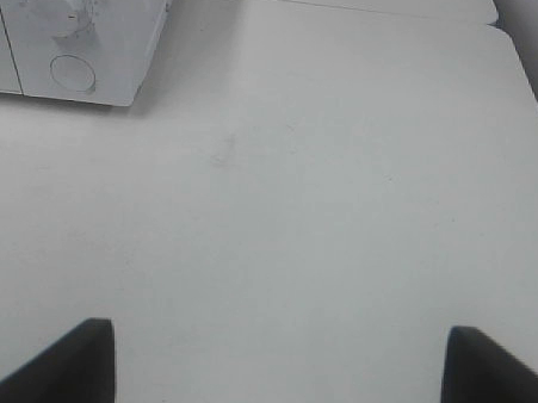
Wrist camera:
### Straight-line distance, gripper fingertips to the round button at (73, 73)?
Around 43.5 centimetres

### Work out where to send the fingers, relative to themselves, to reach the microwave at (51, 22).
Left 16.5 centimetres, up 4.3 centimetres, forward 36.4 centimetres

